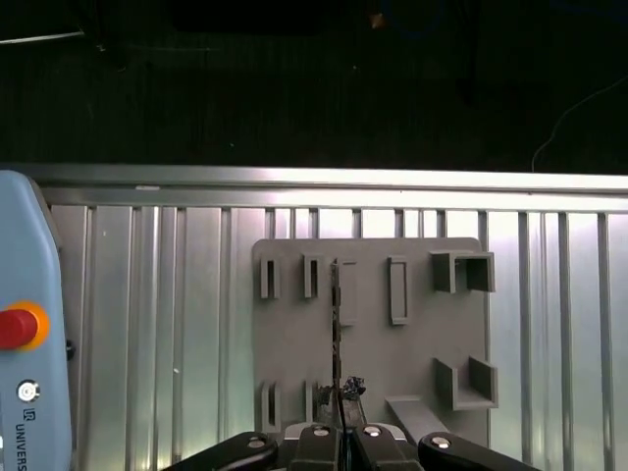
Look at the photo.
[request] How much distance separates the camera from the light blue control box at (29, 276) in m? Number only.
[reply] 0.297
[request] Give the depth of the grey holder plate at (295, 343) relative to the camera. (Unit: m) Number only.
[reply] 0.343
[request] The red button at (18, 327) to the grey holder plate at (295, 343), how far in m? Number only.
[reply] 0.210
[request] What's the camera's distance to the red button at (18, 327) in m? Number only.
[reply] 0.277
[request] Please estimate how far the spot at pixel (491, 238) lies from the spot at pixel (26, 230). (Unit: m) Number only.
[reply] 0.394
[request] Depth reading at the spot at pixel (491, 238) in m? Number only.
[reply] 0.363
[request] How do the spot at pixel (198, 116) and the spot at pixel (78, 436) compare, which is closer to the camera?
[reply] spot at pixel (78, 436)
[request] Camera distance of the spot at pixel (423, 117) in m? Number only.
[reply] 1.183
